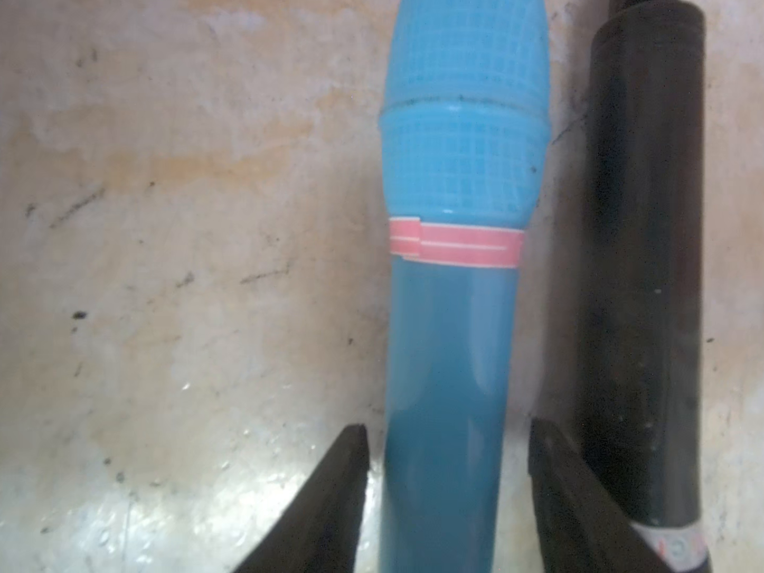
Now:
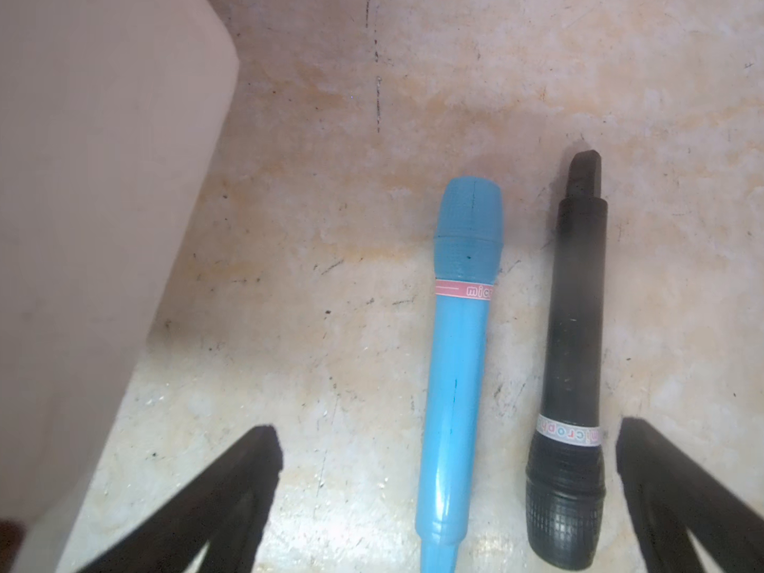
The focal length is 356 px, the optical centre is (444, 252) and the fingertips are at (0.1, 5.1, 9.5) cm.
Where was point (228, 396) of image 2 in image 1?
out of view
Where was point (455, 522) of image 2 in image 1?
out of view
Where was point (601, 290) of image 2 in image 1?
[699, 221]
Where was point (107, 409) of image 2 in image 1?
out of view
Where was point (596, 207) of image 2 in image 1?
[687, 27]
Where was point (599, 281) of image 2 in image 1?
[696, 202]
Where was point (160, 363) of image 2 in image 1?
out of view
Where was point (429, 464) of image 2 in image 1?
out of view
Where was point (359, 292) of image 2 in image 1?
[156, 263]
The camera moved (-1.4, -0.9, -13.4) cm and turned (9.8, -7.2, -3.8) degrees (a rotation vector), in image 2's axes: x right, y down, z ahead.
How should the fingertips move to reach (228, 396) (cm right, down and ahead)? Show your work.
Same point in image 1: out of view, so can't triangulate
Depth by eye: about 23.7 cm
Right of the camera: about -14.5 cm
Down from the camera: about 8.9 cm
Offset = (right, down, depth) - fingertips = (-14.5, 8.9, 23.7) - (0.1, 5.1, 9.5) = (-14.6, 3.8, 14.2) cm
If I closed now, would that point be between the fingertips? no
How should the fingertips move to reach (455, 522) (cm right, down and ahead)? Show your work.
Same point in image 1: out of view, so can't triangulate
Depth by eye: about 20.3 cm
Right of the camera: about 0.6 cm
Down from the camera: about 14.4 cm
Offset = (right, down, depth) - fingertips = (0.6, 14.4, 20.3) - (0.1, 5.1, 9.5) = (0.5, 9.3, 10.8) cm
If I closed now, would that point be between the fingertips? no
